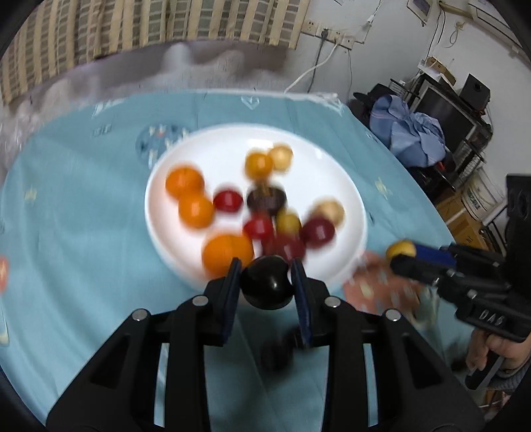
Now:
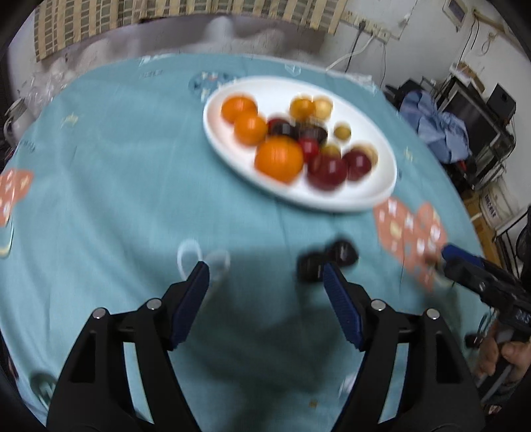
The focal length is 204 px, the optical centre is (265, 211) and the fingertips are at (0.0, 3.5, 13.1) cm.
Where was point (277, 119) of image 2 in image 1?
[226, 191]
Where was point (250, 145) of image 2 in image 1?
[198, 229]
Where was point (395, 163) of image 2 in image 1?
[364, 212]
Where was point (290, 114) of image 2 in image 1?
[244, 176]
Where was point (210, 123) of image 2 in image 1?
[151, 212]
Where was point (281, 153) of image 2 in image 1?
[226, 252]
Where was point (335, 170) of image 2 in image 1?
[291, 255]
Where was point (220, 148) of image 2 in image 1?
[161, 248]
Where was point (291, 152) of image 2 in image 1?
[238, 249]
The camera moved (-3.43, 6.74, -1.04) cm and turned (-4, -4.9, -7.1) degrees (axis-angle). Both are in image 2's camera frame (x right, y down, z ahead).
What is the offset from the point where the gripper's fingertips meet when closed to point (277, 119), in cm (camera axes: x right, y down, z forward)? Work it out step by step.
In image 1: (226, 191)
Lens distortion: too large to triangulate
Depth by eye ≈ 20.2 cm
Right of the camera ≈ 1.3 cm
Down from the camera ≈ -9.8 cm
From the fingertips = (right, down, depth) − fingertips = (1.3, -9.8, 20.2) − (0.0, 3.5, 13.1) = (1.3, -13.3, 7.1) cm
Would closing now pinch that exact spot? no
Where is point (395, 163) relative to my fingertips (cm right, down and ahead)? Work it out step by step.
In image 1: (364, 212)
Lens distortion: too large to triangulate
Depth by eye ≈ 22.6 cm
Right of the camera ≈ 17.3 cm
Down from the camera ≈ -6.4 cm
From the fingertips = (right, down, depth) − fingertips = (17.3, -6.4, 22.6) − (0.0, 3.5, 13.1) = (17.3, -9.9, 9.5) cm
Would closing now pinch that exact spot? no
